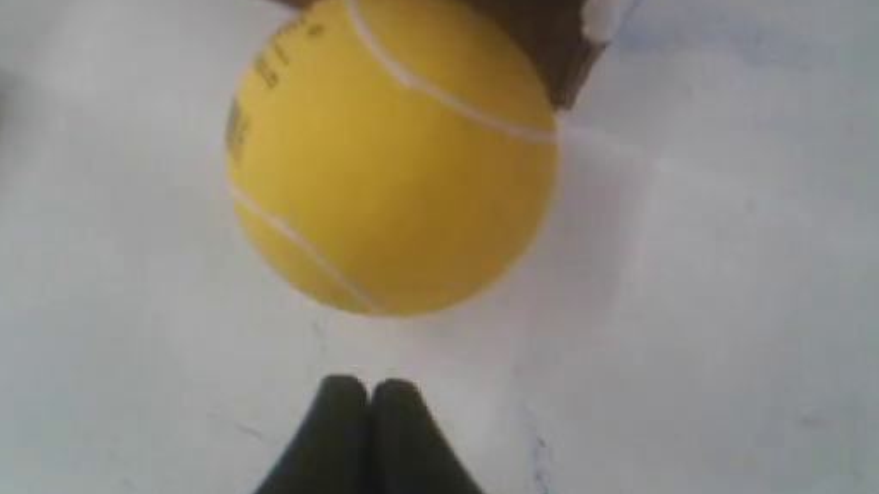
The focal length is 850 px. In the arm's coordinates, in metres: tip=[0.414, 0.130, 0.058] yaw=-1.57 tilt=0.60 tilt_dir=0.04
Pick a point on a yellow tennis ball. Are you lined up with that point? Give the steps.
Yellow tennis ball: pixel (393, 155)
Going straight down, the gripper lands at: (366, 439)
Gap right in the picture ≈ 0.004 m
Gap up in the picture ≈ 0.042 m
Picture right, in the arm's axes = (cos(yaw), sin(yaw)) = (cos(-1.57), sin(-1.57)) = (0.001, -1.000)
Picture up, in the arm's axes = (-sin(yaw), cos(yaw)) = (1.000, 0.001)
Move = gap right · picture right + gap up · picture up = 0.004 · (0.001, -1.000) + 0.042 · (1.000, 0.001) = (0.042, -0.004) m
Goal = tip + move = (0.414, 0.130) + (0.042, -0.004) = (0.456, 0.126) m
Distance to move = √(0.042² + (-0.004)²) = 0.042 m
Lined up (within 0.02 m)? 0.042 ≥ 0.02, so no
